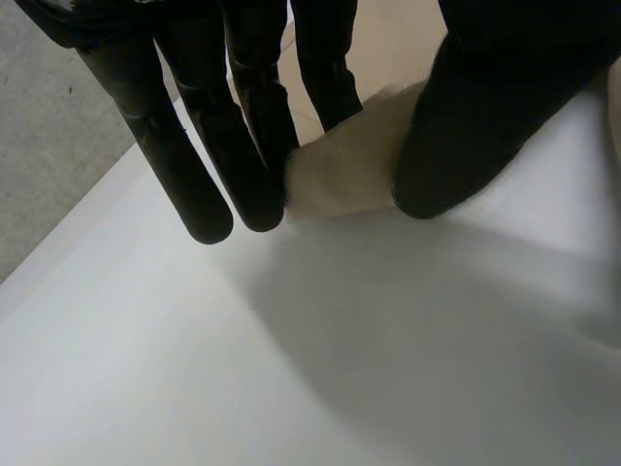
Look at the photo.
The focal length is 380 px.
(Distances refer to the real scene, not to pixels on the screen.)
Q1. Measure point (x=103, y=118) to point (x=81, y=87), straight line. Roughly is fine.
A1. About 5 cm

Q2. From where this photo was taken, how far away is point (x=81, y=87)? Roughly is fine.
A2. About 50 cm

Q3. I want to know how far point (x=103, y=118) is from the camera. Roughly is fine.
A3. About 53 cm

